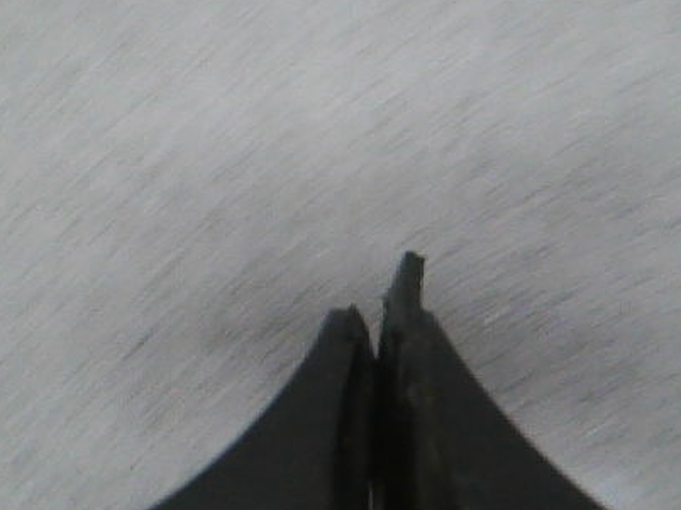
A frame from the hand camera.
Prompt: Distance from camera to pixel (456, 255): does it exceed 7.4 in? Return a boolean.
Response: True

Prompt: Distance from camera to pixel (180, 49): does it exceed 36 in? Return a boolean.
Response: False

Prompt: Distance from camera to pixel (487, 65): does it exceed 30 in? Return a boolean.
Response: False

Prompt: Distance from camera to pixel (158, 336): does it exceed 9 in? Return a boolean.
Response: True

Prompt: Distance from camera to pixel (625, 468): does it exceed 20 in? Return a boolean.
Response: False

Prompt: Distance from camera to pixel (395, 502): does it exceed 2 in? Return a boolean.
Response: True

